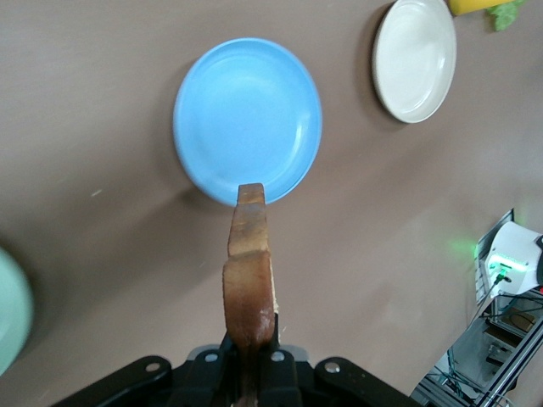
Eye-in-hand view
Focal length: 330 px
Is the bread slice @ (249, 281) further away from the camera than the spot at (98, 374)?
=> No.
Is the spot at (422, 317) further away from the camera than the spot at (255, 232)?
=> Yes.
Is the spot at (21, 354) further away from the camera than the spot at (328, 43)?
=> No.
Say how far the spot at (98, 374) is from the spot at (240, 75).
=> 401 millimetres.
How far back from the lens is the spot at (281, 112)?
=> 438 millimetres.
At what distance from the camera does the spot at (240, 75) appear?
=> 398 millimetres.
